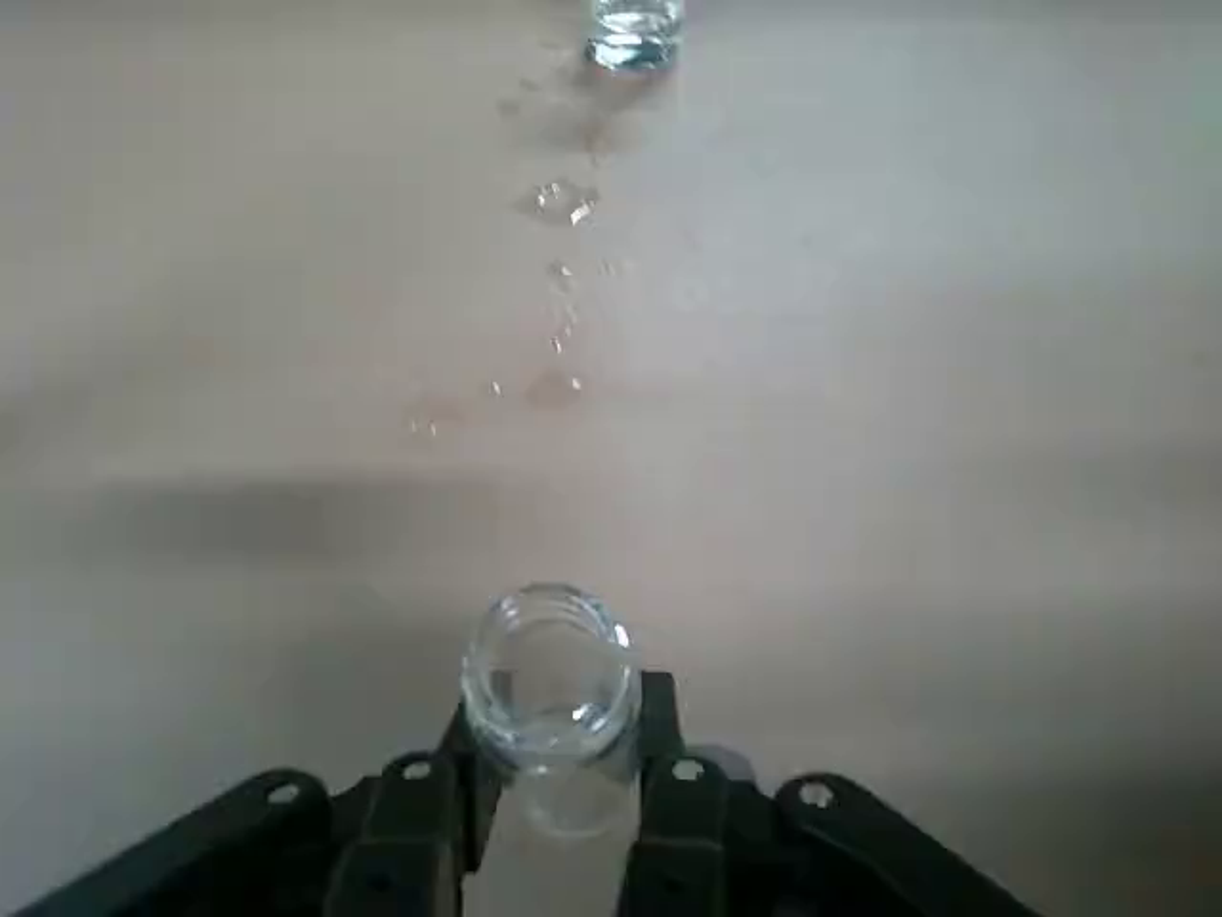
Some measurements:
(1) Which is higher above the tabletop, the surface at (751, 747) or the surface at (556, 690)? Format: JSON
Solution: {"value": "surface at (556, 690)"}
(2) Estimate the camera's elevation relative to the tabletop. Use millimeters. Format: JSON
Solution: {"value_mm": 267}
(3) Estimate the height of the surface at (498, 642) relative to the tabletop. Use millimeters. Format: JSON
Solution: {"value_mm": 126}
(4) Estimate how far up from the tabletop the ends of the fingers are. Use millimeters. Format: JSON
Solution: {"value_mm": 106}
